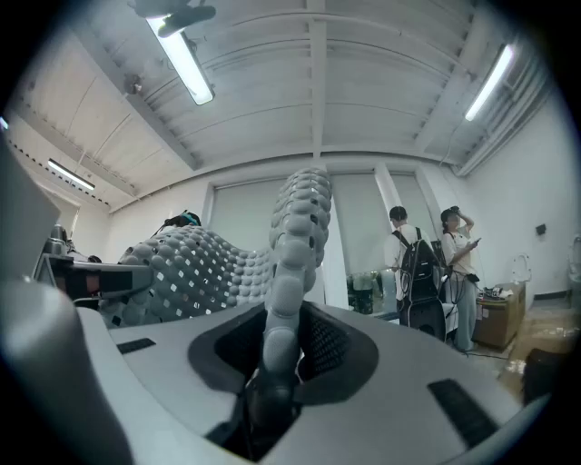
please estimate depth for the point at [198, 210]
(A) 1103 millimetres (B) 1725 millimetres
B
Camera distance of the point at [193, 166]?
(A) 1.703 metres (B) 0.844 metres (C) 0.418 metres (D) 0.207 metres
A
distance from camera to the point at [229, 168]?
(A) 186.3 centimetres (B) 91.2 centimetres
A
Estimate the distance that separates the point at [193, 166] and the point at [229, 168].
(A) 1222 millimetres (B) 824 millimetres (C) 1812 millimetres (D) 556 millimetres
D
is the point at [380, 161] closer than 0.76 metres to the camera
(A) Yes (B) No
B
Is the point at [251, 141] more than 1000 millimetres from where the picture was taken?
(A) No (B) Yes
B
